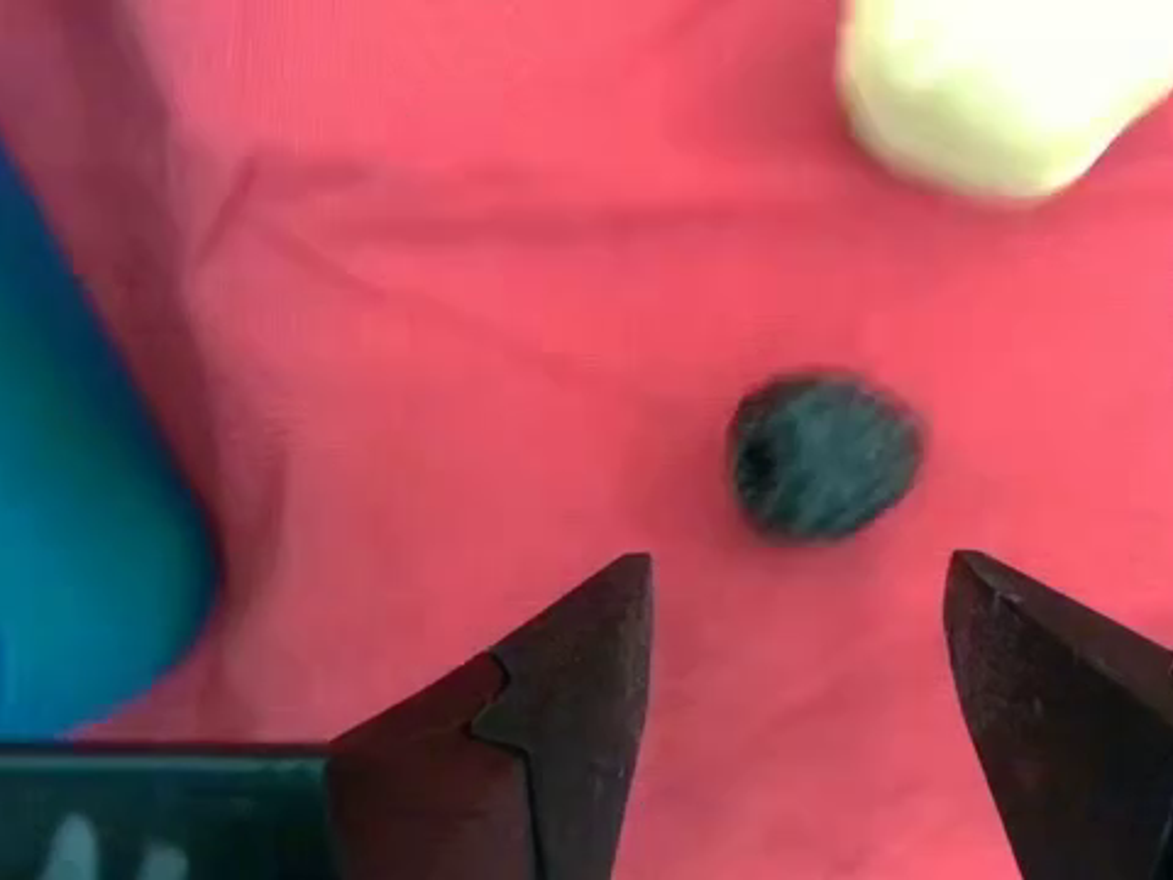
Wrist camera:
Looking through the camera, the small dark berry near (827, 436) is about 10.8 centimetres away.
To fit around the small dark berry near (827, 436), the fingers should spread 2.8 centimetres.
